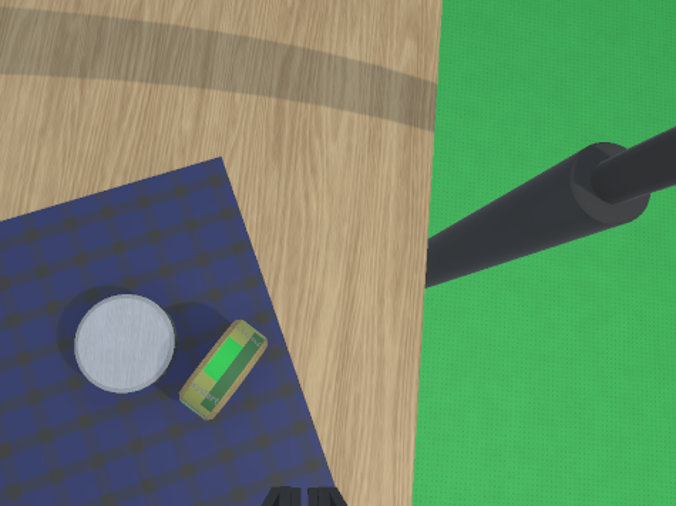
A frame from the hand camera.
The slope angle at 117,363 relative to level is 0°.
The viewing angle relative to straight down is 15°.
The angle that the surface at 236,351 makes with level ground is 25°.
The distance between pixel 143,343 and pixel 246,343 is 97 mm.
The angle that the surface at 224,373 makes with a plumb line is 89°.
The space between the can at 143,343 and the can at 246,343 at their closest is 22 mm.
